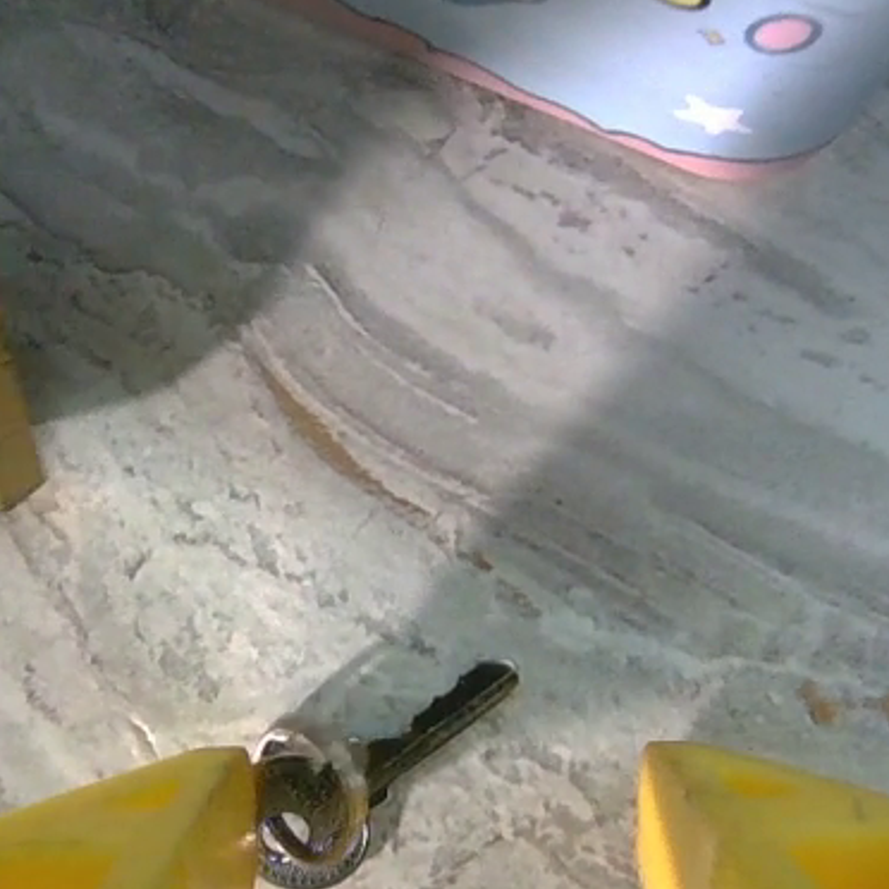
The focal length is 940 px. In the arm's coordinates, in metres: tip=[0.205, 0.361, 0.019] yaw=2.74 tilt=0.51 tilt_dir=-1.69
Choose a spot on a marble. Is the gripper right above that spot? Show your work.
Marble: at (871, 460)
Going straight down, the gripper lands at: (456, 778)
Gap right in the picture ≈ 0.043 m
Gap up in the picture ≈ 0.032 m
Picture right, in the arm's axes = (cos(yaw), sin(yaw)) = (cos(2.74), sin(2.74)) = (-0.920, 0.391)
Picture up, in the arm's axes = (-sin(yaw), cos(yaw)) = (-0.391, -0.920)
Move = gap right × picture right + gap up × picture up = 0.043 × (-0.920, 0.391) + 0.032 × (-0.391, -0.920) = (-0.052, -0.013) m
Target = tip + move = (0.205, 0.361) + (-0.052, -0.013) = (0.153, 0.348) m
Length of the move = √((-0.052)² + (-0.013)²) = 0.054 m
Lined up (within 0.02 m)? 0.054 ≥ 0.02, so no
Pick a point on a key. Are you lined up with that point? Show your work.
Key: at (409, 739)
Going straight down, the gripper lands at: (456, 778)
Gap right in the picture ≈ -0.004 m
Gap up in the picture ≈ 0.004 m
Picture right, in the arm's axes = (cos(yaw), sin(yaw)) = (cos(2.74), sin(2.74)) = (-0.920, 0.391)
Picture up, in the arm's axes = (-sin(yaw), cos(yaw)) = (-0.391, -0.920)
Move = gap right × picture right + gap up × picture up = -0.004 × (-0.920, 0.391) + 0.004 × (-0.391, -0.920) = (0.002, -0.005) m
Target = tip + move = (0.205, 0.361) + (0.002, -0.005) = (0.207, 0.356) m
Length of the move = √(0.002² + (-0.005)²) = 0.005 m
Lined up (within 0.02 m)? 0.005 < 0.02, so yes
